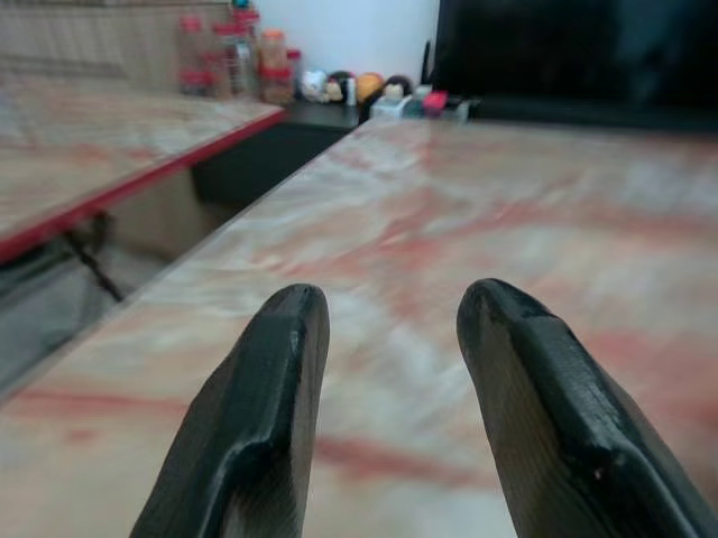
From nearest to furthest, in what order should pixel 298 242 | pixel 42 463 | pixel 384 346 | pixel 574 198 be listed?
pixel 42 463, pixel 384 346, pixel 298 242, pixel 574 198

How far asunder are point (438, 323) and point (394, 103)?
1.126 meters

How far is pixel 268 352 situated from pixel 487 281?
5.1 cm

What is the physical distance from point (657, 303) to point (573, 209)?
0.570 ft

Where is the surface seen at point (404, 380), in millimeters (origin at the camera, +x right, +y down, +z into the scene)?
(23, 62, 258)

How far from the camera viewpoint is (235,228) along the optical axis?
0.424m

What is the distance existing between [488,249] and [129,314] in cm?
28.7

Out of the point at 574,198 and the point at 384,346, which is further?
the point at 574,198

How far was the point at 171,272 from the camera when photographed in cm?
35.6

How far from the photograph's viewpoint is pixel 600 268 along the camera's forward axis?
1.216 feet

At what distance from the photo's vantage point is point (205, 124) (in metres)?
0.794

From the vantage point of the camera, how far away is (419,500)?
0.196 metres

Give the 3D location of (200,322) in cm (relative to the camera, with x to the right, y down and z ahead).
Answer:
(-10.8, 3.4, 30.2)

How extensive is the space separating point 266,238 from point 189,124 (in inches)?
19.53

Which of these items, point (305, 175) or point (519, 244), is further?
point (305, 175)

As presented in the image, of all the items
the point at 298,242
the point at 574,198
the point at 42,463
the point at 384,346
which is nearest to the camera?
the point at 42,463

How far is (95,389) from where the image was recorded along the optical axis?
25.1 cm

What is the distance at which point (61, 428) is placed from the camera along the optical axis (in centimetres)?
22.8

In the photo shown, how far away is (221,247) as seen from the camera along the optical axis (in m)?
0.391

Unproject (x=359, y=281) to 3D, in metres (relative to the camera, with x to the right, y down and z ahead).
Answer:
(-0.003, 0.009, 0.349)

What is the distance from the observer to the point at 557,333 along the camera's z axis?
0.072m

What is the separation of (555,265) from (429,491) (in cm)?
24.1

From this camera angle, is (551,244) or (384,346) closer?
(384,346)
